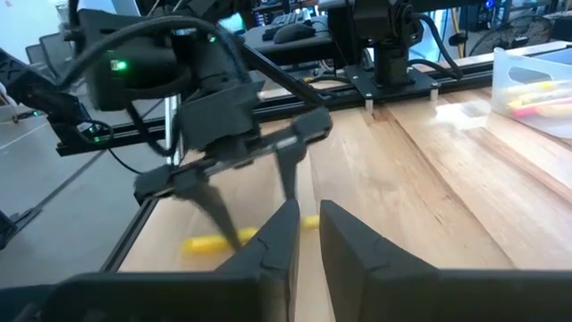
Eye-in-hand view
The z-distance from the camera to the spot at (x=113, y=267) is 27.6 cm.
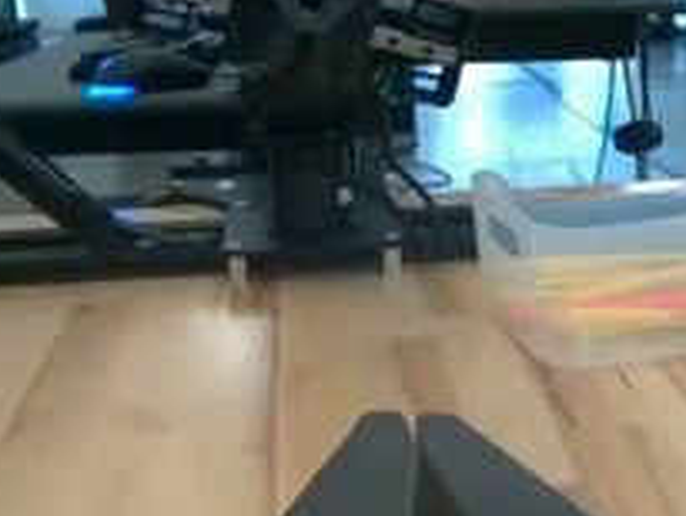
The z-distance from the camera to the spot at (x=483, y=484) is 8.7 cm.
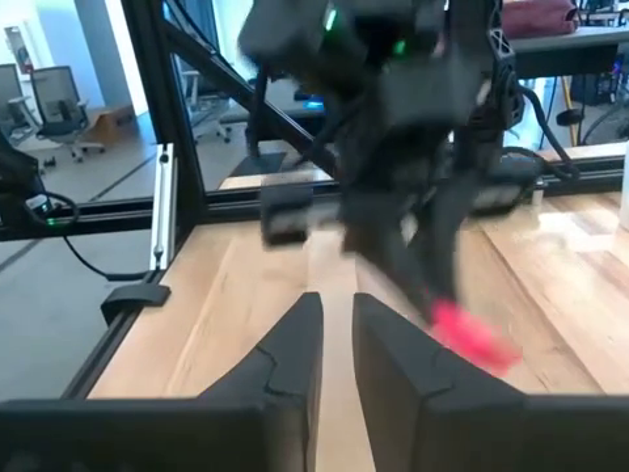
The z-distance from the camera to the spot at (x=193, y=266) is 44.1 cm.
